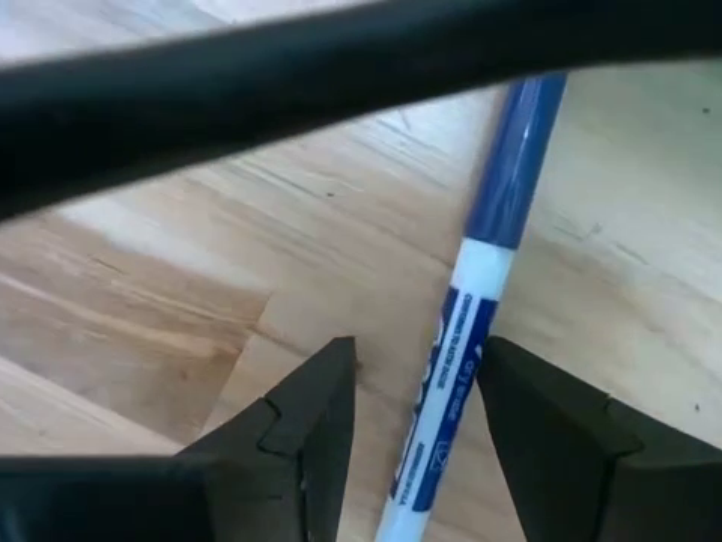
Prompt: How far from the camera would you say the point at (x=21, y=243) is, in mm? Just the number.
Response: 107

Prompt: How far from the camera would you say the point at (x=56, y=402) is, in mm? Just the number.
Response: 111

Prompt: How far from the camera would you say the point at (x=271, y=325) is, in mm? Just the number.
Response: 108

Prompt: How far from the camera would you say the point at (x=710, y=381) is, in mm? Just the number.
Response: 107

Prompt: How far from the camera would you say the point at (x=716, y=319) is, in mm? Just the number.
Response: 105

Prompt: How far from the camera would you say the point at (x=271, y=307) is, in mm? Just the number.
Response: 108

